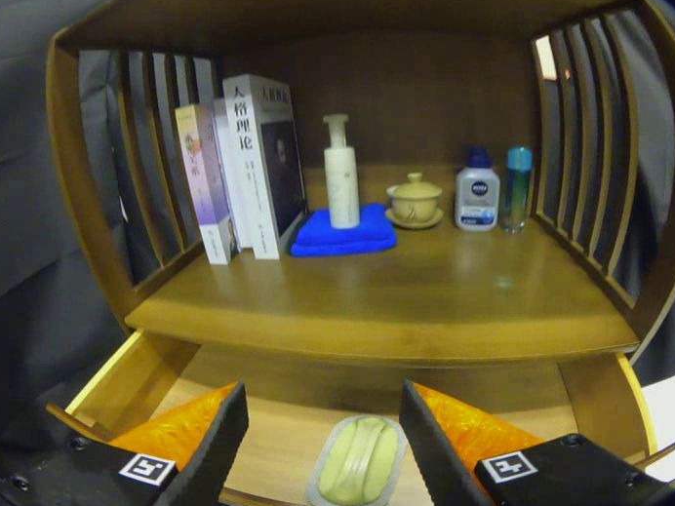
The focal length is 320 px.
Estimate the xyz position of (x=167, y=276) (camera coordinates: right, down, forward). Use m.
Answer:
(-0.214, 0.032, 0.363)

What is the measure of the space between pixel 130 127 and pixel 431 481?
42.3cm

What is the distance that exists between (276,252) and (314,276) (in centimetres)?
7.6

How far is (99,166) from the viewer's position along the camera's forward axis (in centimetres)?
66.4

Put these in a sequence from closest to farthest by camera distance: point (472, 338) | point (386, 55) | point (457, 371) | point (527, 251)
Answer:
point (472, 338) → point (457, 371) → point (527, 251) → point (386, 55)

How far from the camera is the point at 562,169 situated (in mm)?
338

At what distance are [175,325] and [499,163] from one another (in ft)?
1.687

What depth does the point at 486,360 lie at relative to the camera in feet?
0.682

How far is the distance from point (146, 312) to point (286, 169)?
10.97 inches

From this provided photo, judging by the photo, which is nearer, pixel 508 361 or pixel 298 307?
pixel 508 361

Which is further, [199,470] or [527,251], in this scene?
[527,251]

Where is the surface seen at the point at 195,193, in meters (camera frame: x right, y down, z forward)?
(-0.170, -0.084, 0.353)

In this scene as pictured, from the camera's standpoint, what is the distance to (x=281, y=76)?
0.443 metres

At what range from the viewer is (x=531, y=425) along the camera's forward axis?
23.6cm

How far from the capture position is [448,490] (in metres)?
0.064

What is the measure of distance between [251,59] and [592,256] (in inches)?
23.54

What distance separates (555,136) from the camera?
366 mm

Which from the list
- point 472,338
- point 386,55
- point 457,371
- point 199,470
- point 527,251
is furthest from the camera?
point 386,55

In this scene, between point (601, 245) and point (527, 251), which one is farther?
point (527, 251)

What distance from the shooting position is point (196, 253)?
1.388 ft

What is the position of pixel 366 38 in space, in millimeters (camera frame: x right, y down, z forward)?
(48, -387, 391)

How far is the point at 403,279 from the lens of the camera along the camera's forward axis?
0.325 metres

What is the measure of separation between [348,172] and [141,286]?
30.6cm
